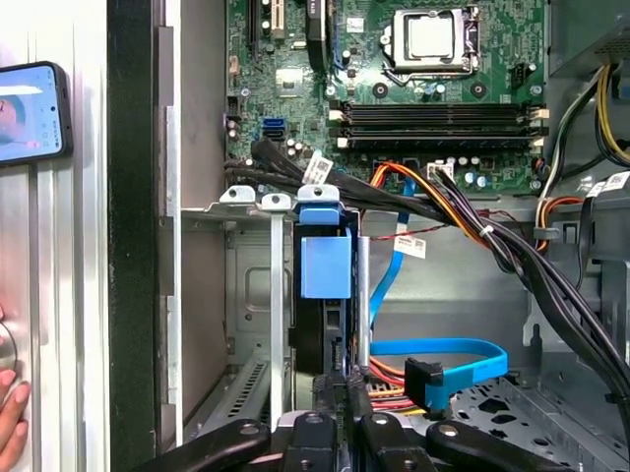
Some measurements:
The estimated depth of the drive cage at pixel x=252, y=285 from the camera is 31.9 centimetres.
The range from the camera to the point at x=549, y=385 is 29.2 centimetres.
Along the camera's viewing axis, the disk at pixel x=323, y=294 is 16.5 centimetres out.
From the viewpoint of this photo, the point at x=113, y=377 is 15.2 centimetres away.
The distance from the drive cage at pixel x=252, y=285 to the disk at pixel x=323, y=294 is 16.4 centimetres.
